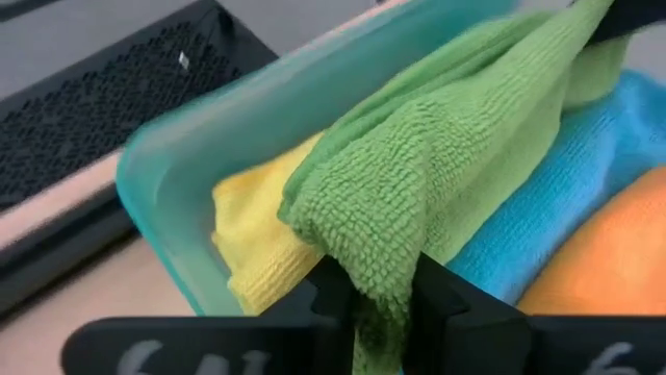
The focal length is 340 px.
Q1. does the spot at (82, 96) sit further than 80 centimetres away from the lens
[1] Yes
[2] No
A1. 2

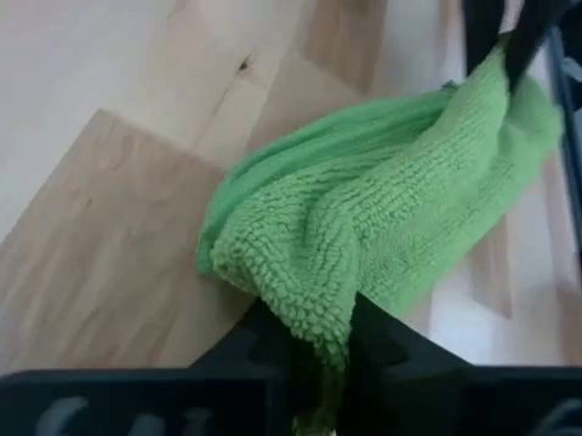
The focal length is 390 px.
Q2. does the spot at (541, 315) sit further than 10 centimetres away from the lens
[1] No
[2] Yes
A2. 2

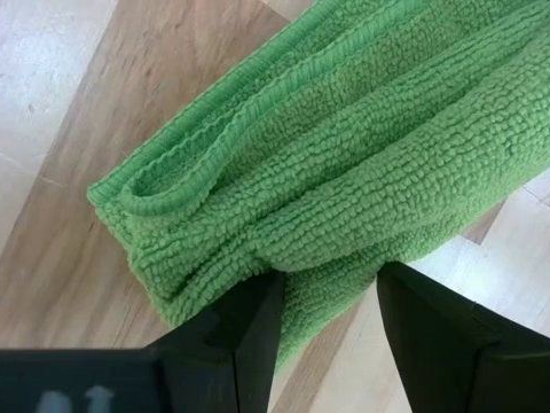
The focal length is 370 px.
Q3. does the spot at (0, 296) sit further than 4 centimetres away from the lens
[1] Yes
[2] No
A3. 1

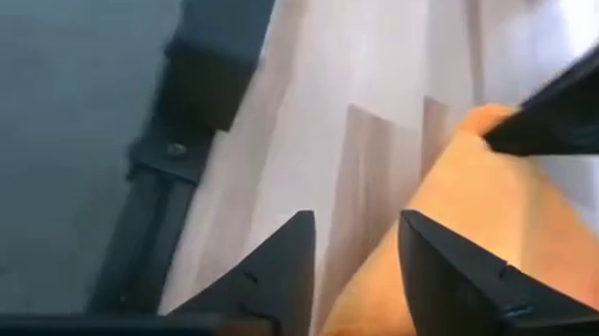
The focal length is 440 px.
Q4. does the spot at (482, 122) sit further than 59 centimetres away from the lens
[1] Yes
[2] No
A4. 2

